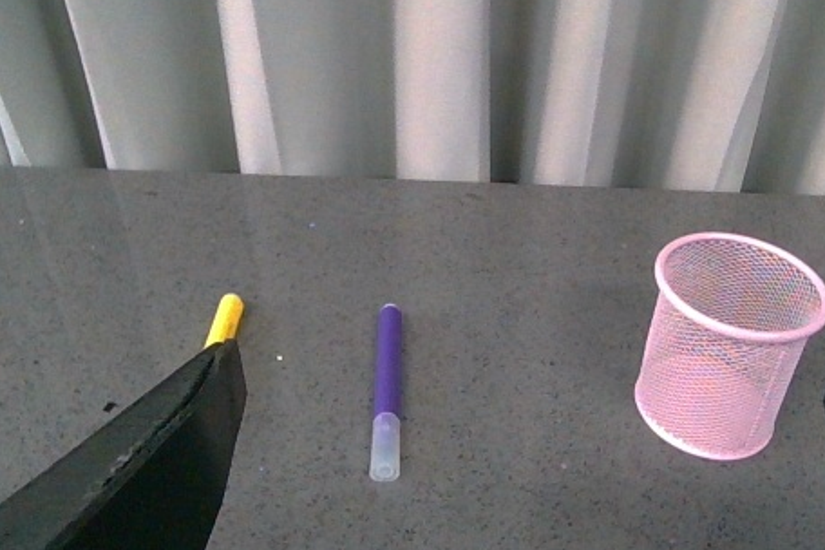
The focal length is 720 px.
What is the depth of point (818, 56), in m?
0.641
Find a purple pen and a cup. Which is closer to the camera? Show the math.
Purple pen: at (386, 391), depth ≈ 42.5 cm
Cup: at (733, 344), depth ≈ 35.1 cm
Comparison: 35.1 < 42.5
Answer: cup
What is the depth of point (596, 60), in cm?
60.2
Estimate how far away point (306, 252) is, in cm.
55.9
